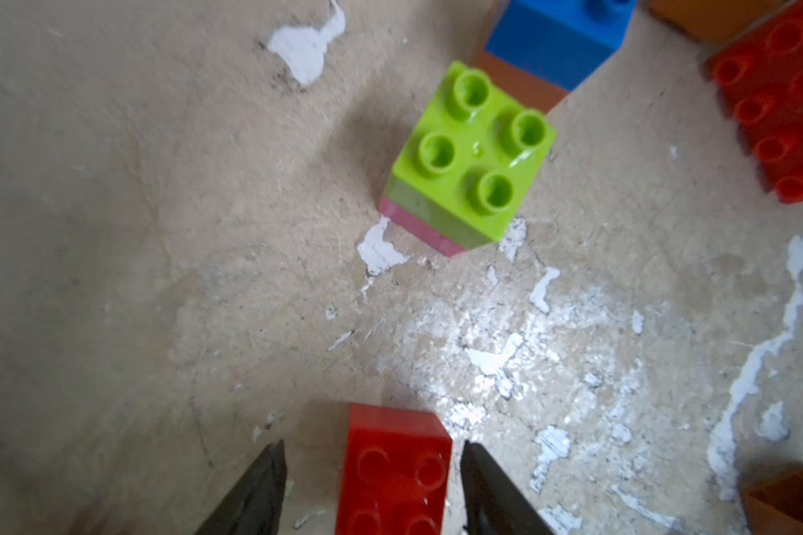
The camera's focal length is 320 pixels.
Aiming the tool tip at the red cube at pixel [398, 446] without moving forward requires 0.6 centimetres to the right and 0.4 centimetres up.
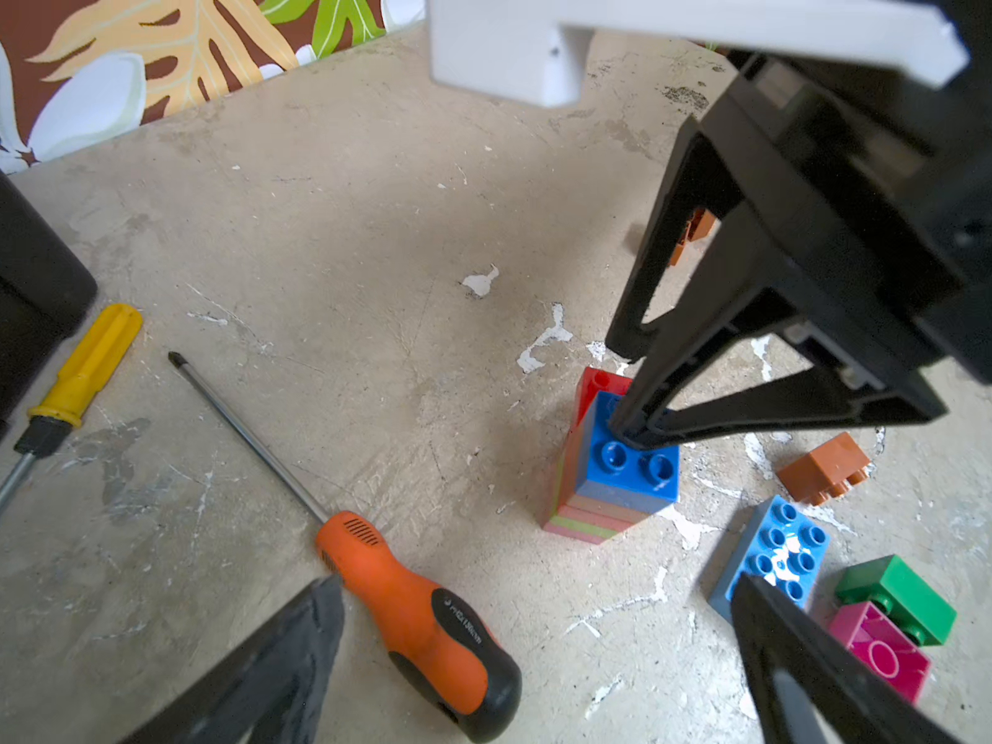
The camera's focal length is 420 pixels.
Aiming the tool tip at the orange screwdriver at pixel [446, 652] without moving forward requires 3.7 centimetres to the left and 7.6 centimetres down.
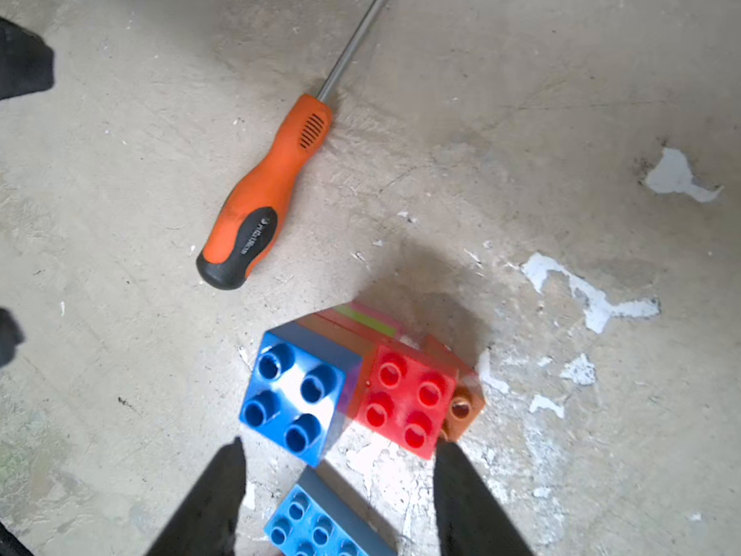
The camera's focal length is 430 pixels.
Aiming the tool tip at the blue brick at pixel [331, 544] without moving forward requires 0.3 centimetres to the left and 14.2 centimetres down.
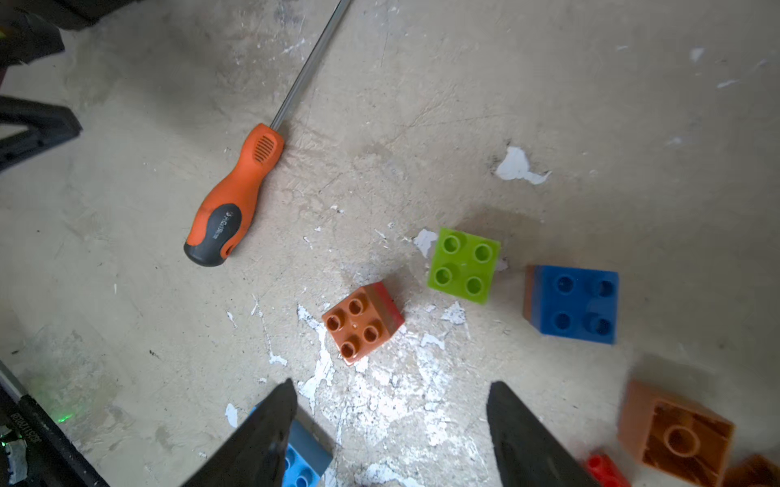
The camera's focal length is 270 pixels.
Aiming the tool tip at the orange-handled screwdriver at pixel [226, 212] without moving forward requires 11.8 centimetres to the left and 1.9 centimetres up.
